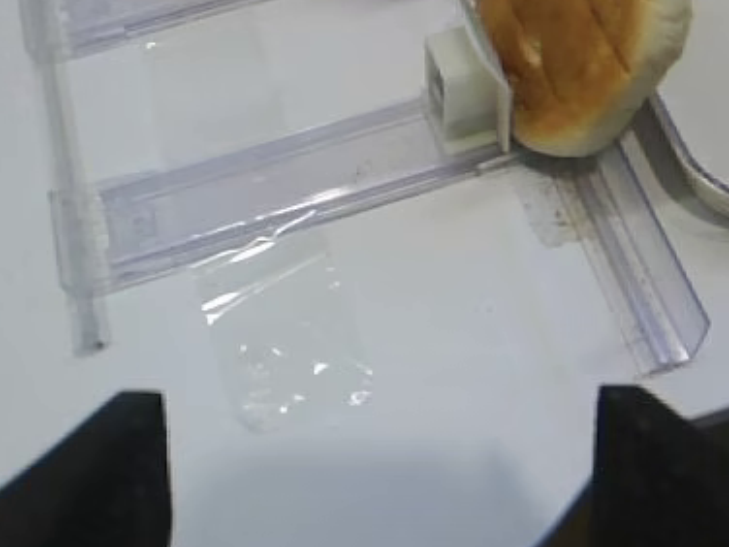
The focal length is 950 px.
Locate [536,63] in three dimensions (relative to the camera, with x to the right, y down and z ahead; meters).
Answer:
(0.053, -0.065, 0.291)

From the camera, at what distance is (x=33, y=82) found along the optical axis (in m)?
0.35

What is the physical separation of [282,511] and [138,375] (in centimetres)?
6.4

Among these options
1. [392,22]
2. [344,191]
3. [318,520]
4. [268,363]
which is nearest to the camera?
[318,520]

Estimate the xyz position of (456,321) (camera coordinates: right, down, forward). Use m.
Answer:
(0.029, 0.015, 0.299)

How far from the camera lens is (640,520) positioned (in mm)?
102

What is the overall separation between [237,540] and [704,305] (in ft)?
0.52

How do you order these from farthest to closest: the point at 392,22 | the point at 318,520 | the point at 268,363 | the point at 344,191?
1. the point at 392,22
2. the point at 344,191
3. the point at 268,363
4. the point at 318,520

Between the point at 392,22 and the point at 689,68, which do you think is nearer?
the point at 689,68

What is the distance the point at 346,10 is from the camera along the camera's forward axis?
355mm

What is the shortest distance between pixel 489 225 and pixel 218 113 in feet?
0.35

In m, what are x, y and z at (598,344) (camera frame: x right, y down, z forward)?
(0.072, 0.022, 0.292)

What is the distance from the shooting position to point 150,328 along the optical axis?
0.31m

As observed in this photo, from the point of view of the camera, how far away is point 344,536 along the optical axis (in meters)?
0.28

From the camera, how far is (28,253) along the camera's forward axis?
32.4 cm

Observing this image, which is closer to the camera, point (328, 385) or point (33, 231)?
point (328, 385)

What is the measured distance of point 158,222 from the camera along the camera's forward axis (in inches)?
12.78

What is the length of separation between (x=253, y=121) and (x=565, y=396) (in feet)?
0.48

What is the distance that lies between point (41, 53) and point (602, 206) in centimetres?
21.6

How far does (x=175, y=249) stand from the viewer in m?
0.32

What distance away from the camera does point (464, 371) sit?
0.958ft

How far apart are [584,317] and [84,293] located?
0.16 metres
